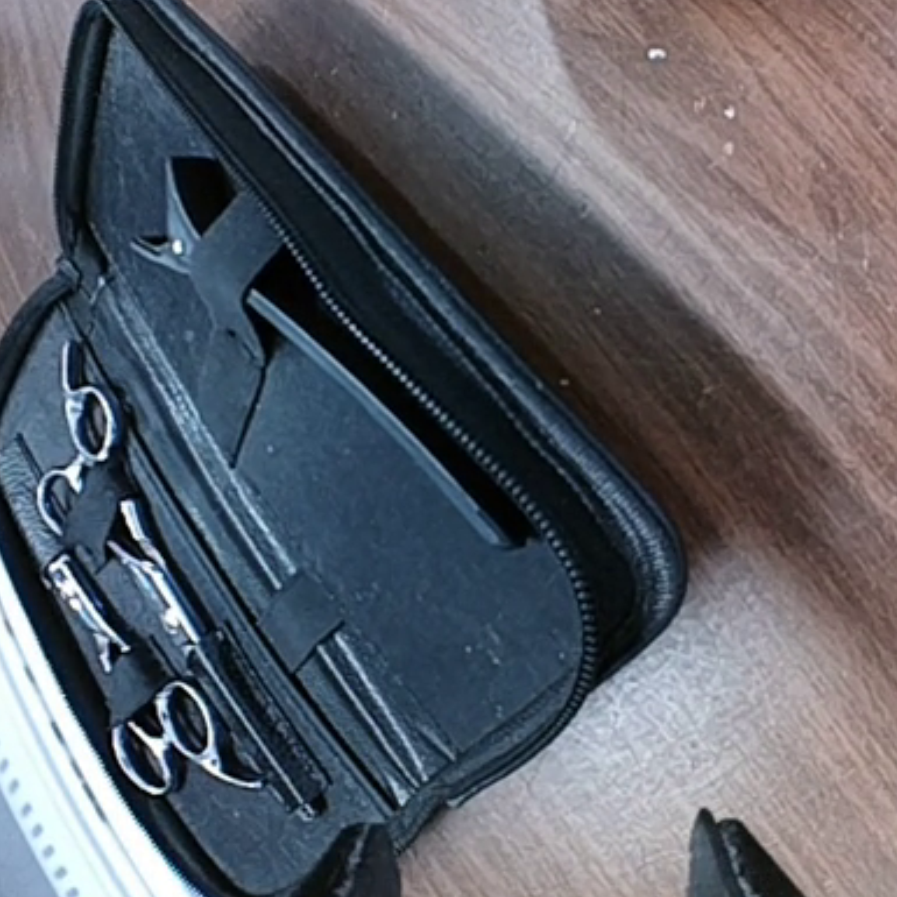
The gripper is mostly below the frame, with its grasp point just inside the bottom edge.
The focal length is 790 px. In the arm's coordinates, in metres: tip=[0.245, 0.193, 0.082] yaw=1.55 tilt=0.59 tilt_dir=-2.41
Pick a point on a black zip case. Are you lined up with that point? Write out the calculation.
Black zip case: at (364, 564)
Going straight down, the gripper lands at: (685, 696)
Offset right in the image ≈ -0.069 m
Offset up in the image ≈ 0.028 m
Image right, in the arm's axes = (cos(yaw), sin(yaw)) = (cos(1.55), sin(1.55)) = (0.021, 1.000)
Image up, in the arm's axes = (-sin(yaw), cos(yaw)) = (-1.000, 0.021)
Move = offset right × image right + offset up × image up = -0.069 × (0.021, 1.000) + 0.028 × (-1.000, 0.021) = (-0.029, -0.068) m
Goal = tip + move = (0.245, 0.193) + (-0.029, -0.068) = (0.216, 0.125) m
Length of the move = √((-0.029)² + (-0.068)²) = 0.074 m
Lined up (within 0.02 m)? 0.074 ≥ 0.02, so no
